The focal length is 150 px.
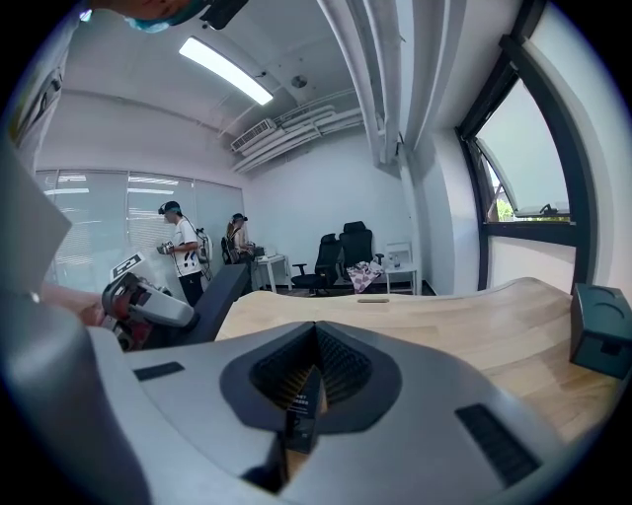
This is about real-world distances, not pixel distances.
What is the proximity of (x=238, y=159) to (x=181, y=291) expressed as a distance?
299.1 cm

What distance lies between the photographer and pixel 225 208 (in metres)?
2.72

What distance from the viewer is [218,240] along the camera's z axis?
2.56m

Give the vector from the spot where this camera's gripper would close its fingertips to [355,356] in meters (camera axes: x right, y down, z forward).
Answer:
(0.029, 0.008, -0.034)

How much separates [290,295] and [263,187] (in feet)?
7.66

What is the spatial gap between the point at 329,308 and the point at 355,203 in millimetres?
2164

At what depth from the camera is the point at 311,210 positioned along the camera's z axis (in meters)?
2.67

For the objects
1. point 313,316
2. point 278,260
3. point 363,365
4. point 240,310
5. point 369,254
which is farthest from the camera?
point 278,260

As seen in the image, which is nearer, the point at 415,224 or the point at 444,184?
the point at 444,184

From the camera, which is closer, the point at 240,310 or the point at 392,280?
the point at 240,310

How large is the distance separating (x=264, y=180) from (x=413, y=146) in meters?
2.84

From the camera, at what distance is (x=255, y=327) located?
1.491ft

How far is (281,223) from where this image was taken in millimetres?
2926

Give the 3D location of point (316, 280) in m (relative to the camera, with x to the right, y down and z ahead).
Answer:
(0.019, 0.436, 2.031)

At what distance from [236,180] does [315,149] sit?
1.83 metres

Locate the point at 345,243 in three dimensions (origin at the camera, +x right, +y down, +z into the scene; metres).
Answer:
(0.475, -0.094, 2.337)

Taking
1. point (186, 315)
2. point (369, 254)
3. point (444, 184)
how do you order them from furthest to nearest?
point (369, 254)
point (444, 184)
point (186, 315)

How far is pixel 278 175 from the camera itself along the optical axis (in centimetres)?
288.4

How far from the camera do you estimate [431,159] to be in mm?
1126

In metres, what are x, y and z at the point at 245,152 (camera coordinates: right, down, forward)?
(-1.352, -1.879, 2.458)

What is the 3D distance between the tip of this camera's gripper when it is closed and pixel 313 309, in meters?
0.47

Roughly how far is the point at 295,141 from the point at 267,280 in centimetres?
288.0

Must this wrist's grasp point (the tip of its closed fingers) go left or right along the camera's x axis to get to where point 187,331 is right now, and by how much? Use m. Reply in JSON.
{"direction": "left", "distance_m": 0.134}

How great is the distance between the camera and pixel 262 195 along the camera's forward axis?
306.9 centimetres

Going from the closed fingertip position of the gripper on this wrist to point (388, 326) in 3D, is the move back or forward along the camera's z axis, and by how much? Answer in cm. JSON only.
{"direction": "forward", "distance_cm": 24.5}

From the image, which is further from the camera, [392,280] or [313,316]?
[392,280]

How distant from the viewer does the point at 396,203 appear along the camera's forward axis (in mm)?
2114
